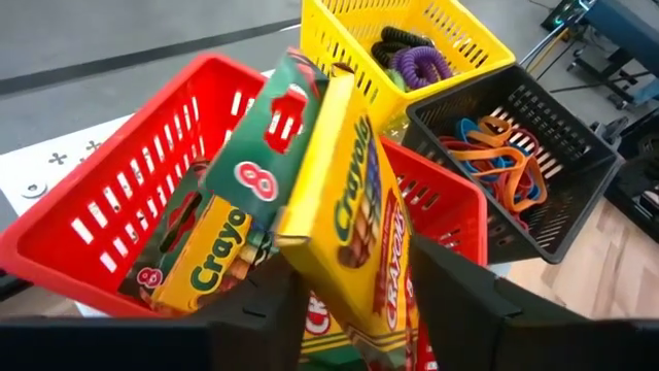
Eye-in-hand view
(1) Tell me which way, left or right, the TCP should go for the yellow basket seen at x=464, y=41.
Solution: Right.
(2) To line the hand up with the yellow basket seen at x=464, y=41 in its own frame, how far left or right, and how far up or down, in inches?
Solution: Right by 4 inches, up by 3 inches.
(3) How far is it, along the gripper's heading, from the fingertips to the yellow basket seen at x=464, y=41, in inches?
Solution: 9 inches.
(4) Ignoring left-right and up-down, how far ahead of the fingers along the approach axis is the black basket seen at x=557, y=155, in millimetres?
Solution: 182 millimetres.
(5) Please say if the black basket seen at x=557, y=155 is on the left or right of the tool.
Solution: Right.
